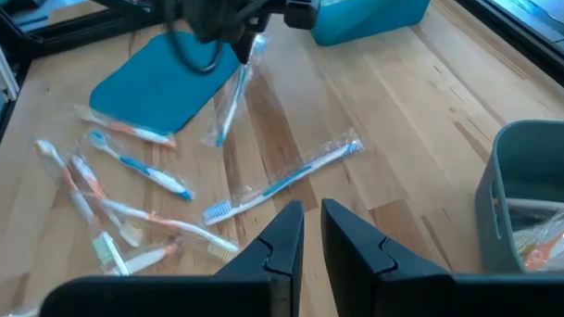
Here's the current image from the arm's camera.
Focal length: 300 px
What depth does the camera see the teal lid at pixel (162,80) at? Give it in millimetres. Tell me briefly.
Answer:
Roughly 460 millimetres from the viewpoint.
Which of the spot at (294,205) and the spot at (280,133) is the camera farther from? Tell me briefly.
Answer:
Probably the spot at (280,133).
What distance separates the spot at (238,123) from the camera? Give it in millimetres. Tell me briefly.
Answer:
Approximately 388 millimetres.
Tell me how far into the scene the spot at (242,116) sits, measured from the camera. Give it in millimetres. Answer in a sentence.
Answer:
Its depth is about 394 millimetres.
What is the depth value of the spot at (289,82)? Give it in millimetres. Tell me briefly.
Answer:
Close to 418 millimetres.
